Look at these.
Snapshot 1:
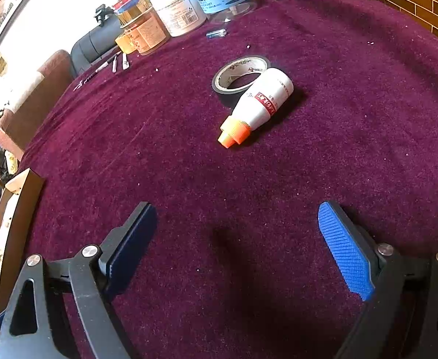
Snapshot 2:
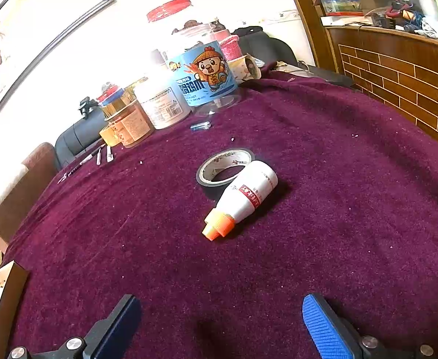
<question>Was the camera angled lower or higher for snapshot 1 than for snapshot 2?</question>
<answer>Lower.</answer>
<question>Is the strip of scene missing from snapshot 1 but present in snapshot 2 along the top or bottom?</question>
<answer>Top.</answer>
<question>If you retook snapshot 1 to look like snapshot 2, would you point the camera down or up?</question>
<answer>Up.</answer>
